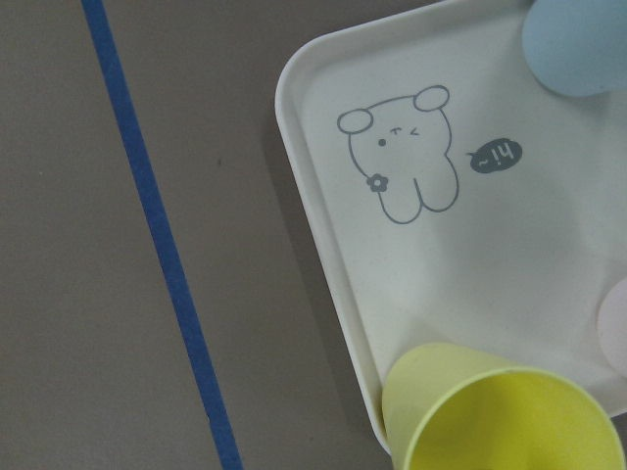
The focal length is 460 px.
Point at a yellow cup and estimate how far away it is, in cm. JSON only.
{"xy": [464, 408], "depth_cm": 23.1}
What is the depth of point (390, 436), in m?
0.19
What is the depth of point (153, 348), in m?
0.23
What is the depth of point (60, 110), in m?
0.22
